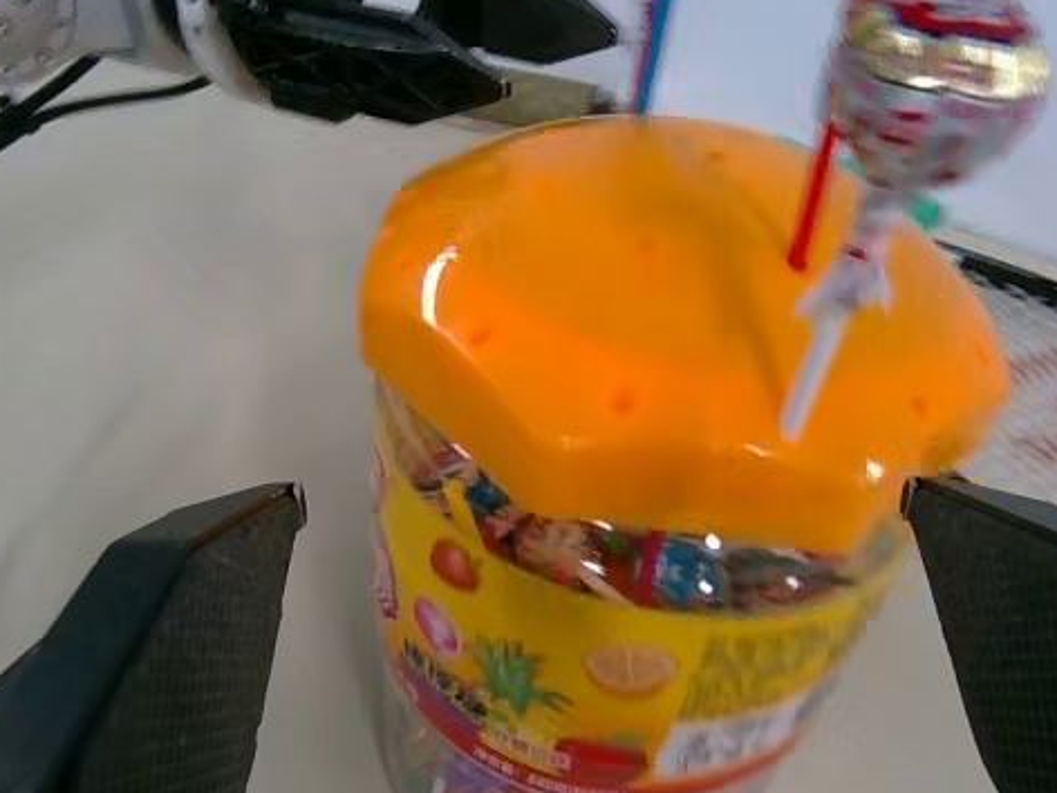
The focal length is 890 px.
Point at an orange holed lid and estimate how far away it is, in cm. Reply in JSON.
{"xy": [583, 294], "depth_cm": 16.9}
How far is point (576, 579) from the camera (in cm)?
18.3
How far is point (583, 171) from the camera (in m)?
0.19
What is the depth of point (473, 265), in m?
0.18
